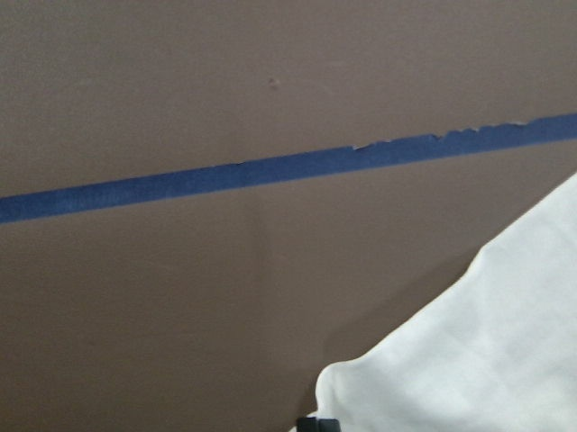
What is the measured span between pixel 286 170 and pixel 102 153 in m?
0.072

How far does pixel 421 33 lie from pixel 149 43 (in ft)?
0.343

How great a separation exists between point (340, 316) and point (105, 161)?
0.361 ft

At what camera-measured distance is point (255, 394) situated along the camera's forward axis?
16.9 cm

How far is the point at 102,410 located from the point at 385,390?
4.48 inches

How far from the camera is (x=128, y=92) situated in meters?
0.161

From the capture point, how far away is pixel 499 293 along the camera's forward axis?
0.167 m

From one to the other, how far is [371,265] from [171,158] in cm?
8.9

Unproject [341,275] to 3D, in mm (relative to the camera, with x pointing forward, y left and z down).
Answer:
(166, -21, 23)

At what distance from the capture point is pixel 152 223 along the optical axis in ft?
0.539

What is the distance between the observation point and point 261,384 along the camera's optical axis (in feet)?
0.553

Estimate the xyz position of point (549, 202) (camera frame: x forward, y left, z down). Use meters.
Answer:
(0.165, -0.103, -0.006)

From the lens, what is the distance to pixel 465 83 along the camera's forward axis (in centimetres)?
16.2

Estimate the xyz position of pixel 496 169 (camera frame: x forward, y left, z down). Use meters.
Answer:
(0.165, -0.081, -0.019)

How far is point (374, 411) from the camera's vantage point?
0.167 m

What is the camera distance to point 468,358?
167 millimetres

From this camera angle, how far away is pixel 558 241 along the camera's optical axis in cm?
16.6

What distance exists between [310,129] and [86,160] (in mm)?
88
